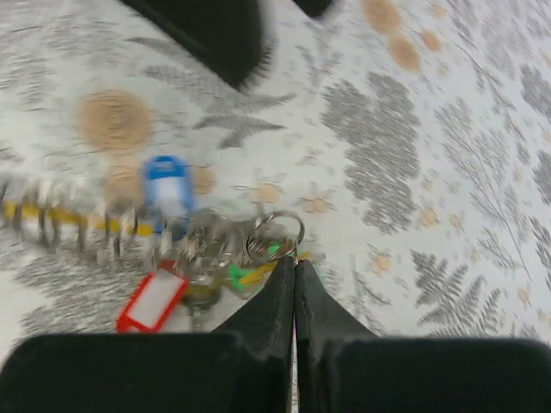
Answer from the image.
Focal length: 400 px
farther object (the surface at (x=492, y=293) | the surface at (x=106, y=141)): The surface at (x=492, y=293).
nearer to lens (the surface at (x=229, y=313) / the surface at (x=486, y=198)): The surface at (x=229, y=313).
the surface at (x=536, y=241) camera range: 13.1 inches.
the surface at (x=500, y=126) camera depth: 14.0 inches.
